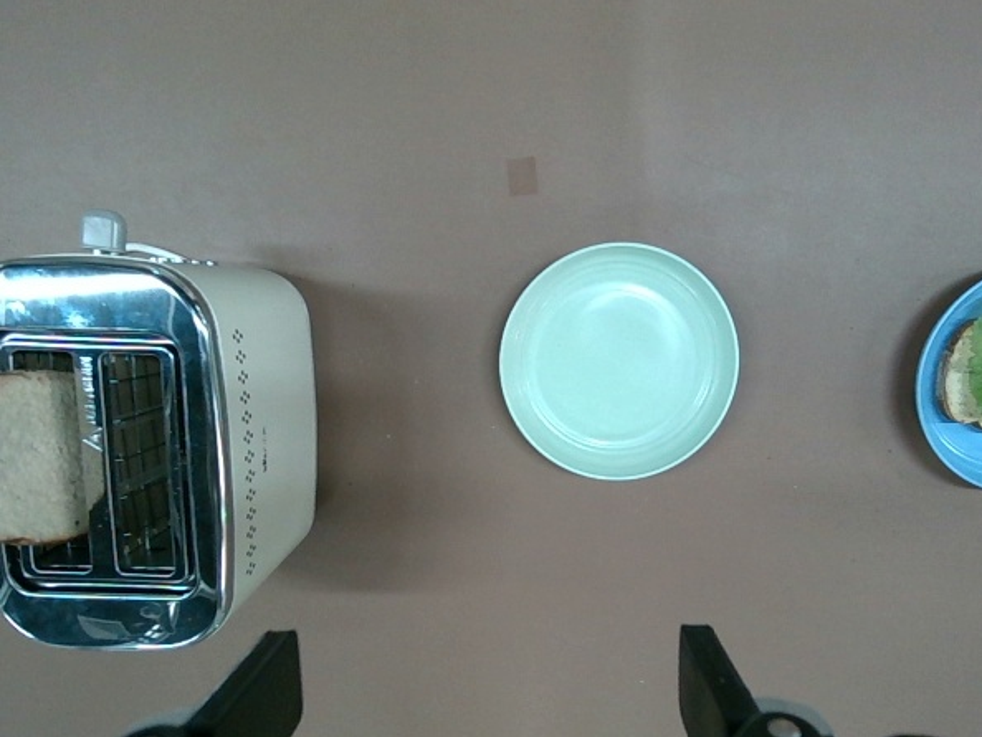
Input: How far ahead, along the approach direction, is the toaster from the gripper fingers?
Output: 21.4 centimetres
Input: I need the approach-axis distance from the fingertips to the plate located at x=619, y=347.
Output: 38.8 centimetres
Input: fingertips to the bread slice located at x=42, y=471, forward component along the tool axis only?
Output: 20.7 centimetres
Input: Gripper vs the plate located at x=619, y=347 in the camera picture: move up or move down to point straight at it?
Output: up
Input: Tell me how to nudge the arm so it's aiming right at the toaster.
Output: 19.3 centimetres to the left and 7.1 centimetres up
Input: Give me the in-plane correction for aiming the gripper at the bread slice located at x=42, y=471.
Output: 27.8 centimetres to the left and 0.2 centimetres up
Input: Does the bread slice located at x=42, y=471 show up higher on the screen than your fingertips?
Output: yes
